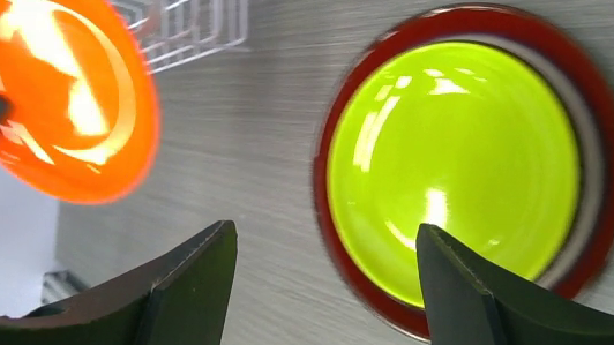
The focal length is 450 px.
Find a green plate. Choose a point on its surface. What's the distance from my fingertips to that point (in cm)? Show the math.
Where the fingertips would meet: pixel (324, 231), depth ≈ 14.9 cm
Green plate: pixel (455, 140), depth ≈ 26.5 cm
Forward = object depth − fingertip depth = 26.5 − 14.9 = 11.6 cm
Right of the fingertips ≈ 7.4 cm
Down from the fingertips ≈ -4.0 cm
Straight-line distance = √(forward² + right² + down²) = √(11.6² + 7.4² + (-4.0)²) = 14.3 cm
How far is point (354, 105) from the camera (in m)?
0.292
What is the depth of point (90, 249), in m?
0.646
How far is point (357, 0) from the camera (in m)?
0.339
